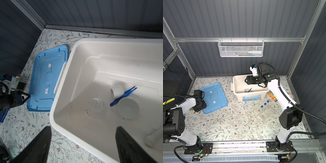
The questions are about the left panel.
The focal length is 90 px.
The distance between the lens and the surface at x=29, y=139 is 46.1 cm.
Checking the surface at x=146, y=78 against the surface at x=0, y=67, the farther from the camera turns out to be the surface at x=0, y=67.
The bin near x=65, y=90 and the tweezers near x=123, y=96 are 19.9 cm apart.
In the depth comparison of the tweezers near x=123, y=96 and the bin near x=65, y=90, the closer one is the bin.
The real-world distance between the surface at x=146, y=78 and the surface at x=26, y=121 is approximately 58.9 cm.
